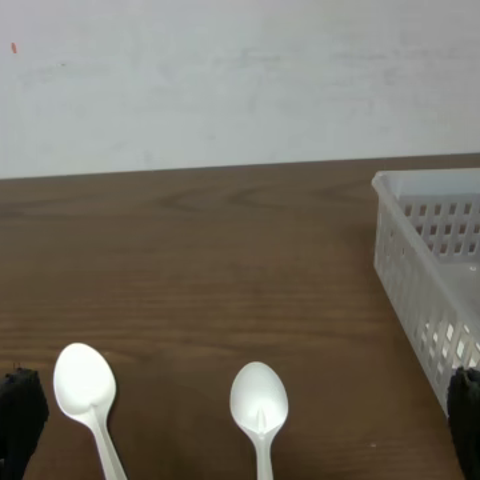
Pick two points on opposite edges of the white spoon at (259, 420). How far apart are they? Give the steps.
True span ≈ 3.1 cm
Endpoints: (235, 420), (284, 420)
Apparent span = 284 - 235 = 49 px
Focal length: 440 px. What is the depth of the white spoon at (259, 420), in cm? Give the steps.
Distance from the camera = focal length × true span / apparent span = 440 × 3.1 / 49 = 27.8 cm
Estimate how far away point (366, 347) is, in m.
0.32
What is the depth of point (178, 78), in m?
0.54
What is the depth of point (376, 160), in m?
0.62
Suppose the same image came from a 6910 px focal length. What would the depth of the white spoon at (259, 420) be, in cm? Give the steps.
Distance from the camera = focal length × true span / apparent span = 6910 × 3.1 / 49 = 437.2 cm
